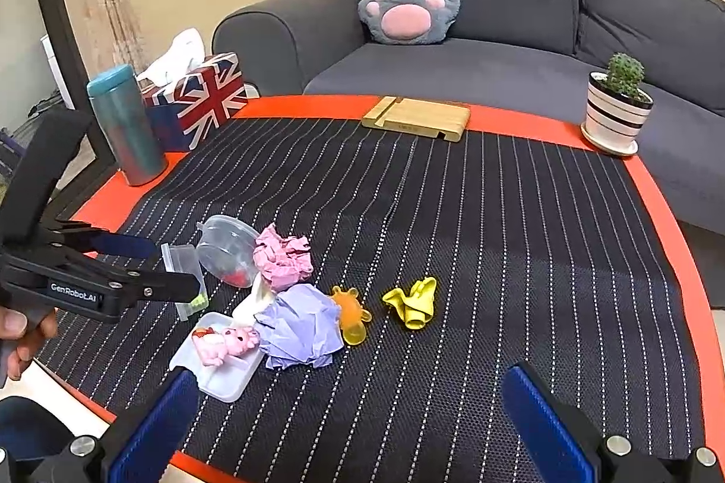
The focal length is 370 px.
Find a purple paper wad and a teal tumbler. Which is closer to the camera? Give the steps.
Purple paper wad: pixel (297, 327), depth ≈ 21.4 cm
Teal tumbler: pixel (112, 92), depth ≈ 32.9 cm
Comparison: 21.4 < 32.9
Closer: purple paper wad
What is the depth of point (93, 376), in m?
0.234
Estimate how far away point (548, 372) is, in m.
0.208
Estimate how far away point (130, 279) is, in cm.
17.3
